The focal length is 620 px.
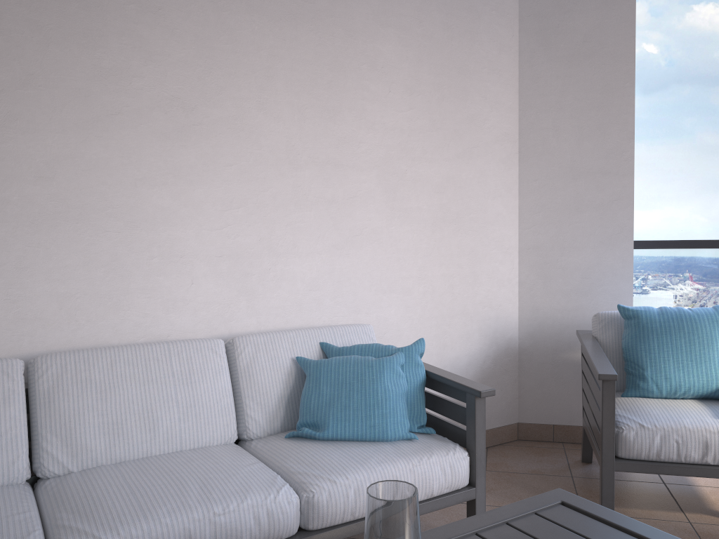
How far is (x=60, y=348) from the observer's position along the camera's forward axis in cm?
222

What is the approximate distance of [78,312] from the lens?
7.39ft

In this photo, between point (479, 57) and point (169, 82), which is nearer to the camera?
point (169, 82)

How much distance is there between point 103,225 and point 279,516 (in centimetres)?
123

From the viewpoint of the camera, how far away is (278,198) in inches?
104

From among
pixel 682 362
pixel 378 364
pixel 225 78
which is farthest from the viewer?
pixel 682 362

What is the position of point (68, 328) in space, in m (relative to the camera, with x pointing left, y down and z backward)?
(1.04, 0.21, -2.24)

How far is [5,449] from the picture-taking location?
188 cm

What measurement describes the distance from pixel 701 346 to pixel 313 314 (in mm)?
1691

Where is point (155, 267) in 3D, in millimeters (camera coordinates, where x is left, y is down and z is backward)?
(783, -9, -2389)

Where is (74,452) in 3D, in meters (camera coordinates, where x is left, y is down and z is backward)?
(0.90, 0.58, -1.97)

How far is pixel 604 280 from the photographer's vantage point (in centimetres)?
332

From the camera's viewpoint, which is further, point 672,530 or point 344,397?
point 672,530

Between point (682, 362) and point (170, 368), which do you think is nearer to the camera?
point (170, 368)

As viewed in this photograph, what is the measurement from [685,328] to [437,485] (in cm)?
142

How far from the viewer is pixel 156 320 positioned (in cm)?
240

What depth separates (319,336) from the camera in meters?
2.54

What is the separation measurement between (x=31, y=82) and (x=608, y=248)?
2.77 m

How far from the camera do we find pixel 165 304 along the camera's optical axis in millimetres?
2415

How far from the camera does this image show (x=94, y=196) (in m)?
2.27

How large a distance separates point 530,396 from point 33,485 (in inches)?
96.5

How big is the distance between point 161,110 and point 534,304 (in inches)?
84.8

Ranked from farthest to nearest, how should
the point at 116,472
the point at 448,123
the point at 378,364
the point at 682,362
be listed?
the point at 448,123 → the point at 682,362 → the point at 378,364 → the point at 116,472
